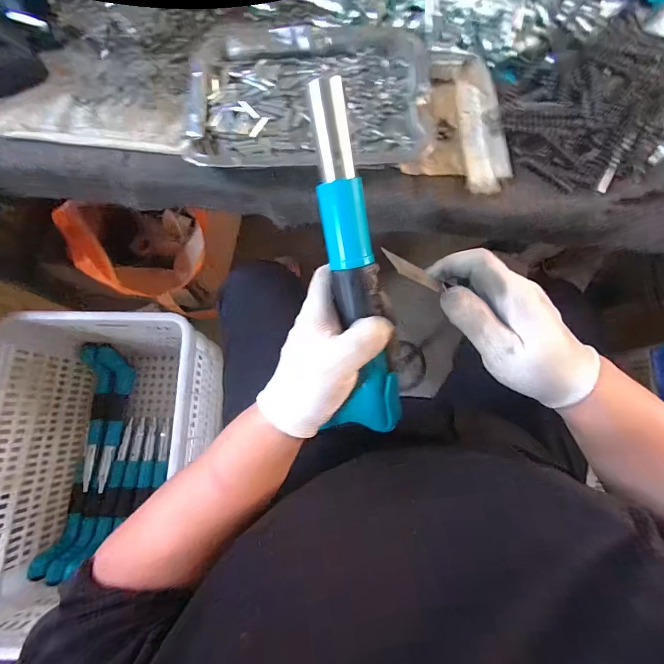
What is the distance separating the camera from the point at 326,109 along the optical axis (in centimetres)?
21.8

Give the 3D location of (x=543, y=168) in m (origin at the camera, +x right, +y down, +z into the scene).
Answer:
(0.226, -0.175, 0.368)

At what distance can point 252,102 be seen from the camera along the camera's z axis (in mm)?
379

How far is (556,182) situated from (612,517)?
322 millimetres

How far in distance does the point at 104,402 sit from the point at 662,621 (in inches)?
40.87

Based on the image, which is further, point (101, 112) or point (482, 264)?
point (101, 112)

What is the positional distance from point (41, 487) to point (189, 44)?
874mm

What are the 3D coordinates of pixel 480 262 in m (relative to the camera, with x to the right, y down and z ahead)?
(0.102, -0.047, 0.237)

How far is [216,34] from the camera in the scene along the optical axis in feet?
1.288

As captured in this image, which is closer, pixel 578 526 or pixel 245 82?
pixel 578 526

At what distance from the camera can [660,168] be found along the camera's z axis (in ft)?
1.177

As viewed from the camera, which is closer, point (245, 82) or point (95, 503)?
point (245, 82)

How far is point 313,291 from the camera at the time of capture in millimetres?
258

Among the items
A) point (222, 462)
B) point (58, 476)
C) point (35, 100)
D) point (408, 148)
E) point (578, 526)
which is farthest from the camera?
point (58, 476)

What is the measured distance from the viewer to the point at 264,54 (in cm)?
39.8

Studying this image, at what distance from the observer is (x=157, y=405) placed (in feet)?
2.937

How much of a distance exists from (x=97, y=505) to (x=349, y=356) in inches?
35.02

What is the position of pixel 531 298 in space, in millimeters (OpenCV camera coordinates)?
(133, -22, 229)

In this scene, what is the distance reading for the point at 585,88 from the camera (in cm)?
37.3

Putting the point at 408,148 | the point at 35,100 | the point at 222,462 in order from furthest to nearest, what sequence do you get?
the point at 35,100
the point at 408,148
the point at 222,462

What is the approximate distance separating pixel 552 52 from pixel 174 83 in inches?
17.06

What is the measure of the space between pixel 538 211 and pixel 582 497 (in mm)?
280

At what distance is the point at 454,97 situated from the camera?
1.319 feet
